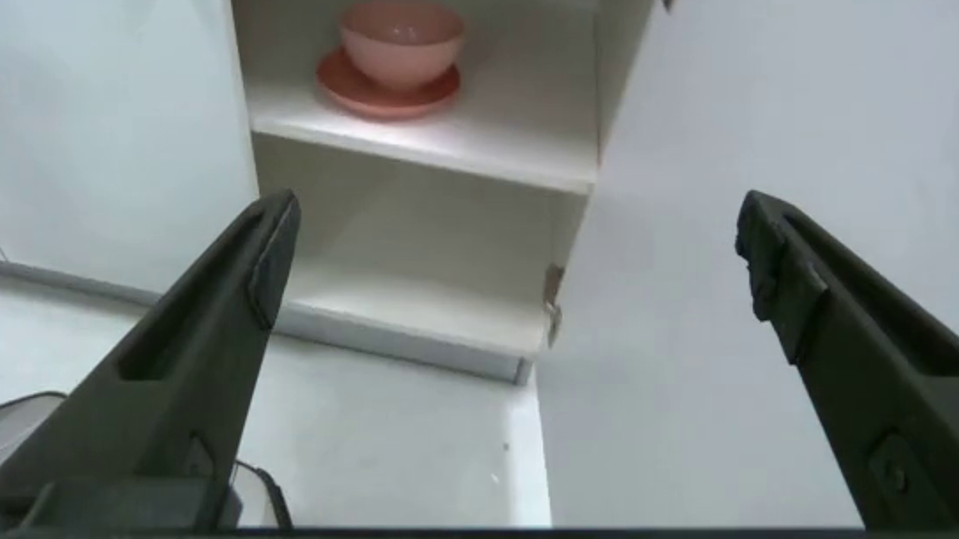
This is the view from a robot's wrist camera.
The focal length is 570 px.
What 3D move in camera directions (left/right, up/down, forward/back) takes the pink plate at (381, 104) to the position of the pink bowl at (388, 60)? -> right 0.8 cm, up 4.6 cm, back 0.2 cm
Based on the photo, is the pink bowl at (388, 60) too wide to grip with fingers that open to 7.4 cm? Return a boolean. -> true
